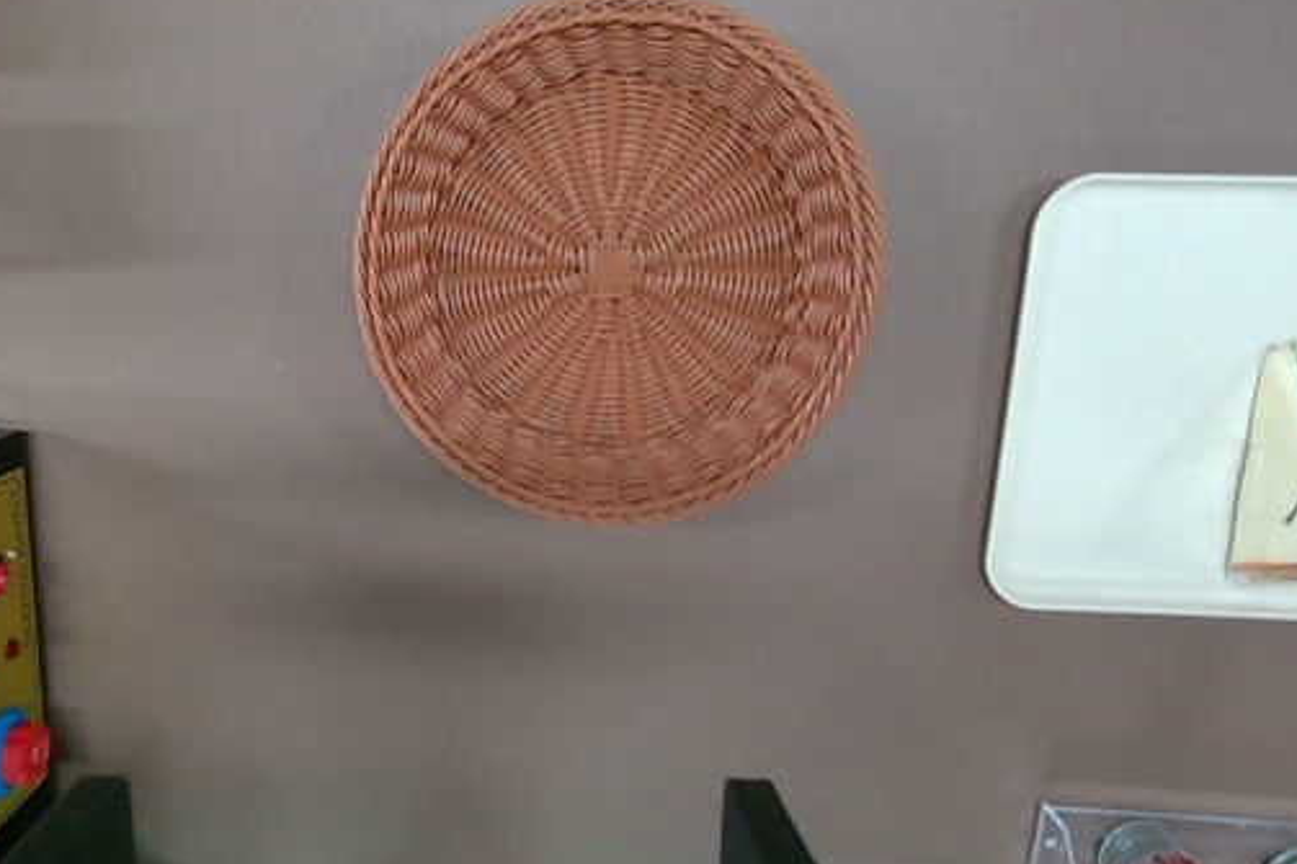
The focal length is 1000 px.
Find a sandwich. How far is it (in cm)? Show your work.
Location: (1282, 465)
Edges: (1277, 344), (1277, 579)
Size in pixels = 579 - 344 = 235 px
Physical size ≈ 14.7 cm
Depth = focal length × physical size / size in pixels = 1000 × 14.7 / 235 = 62.6 cm
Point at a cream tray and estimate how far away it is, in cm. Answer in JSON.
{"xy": [1125, 382], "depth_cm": 60.2}
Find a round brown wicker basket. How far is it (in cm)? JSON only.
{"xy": [622, 254], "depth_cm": 59.3}
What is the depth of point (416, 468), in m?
0.653
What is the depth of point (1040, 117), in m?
0.571
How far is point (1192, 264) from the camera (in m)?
0.582
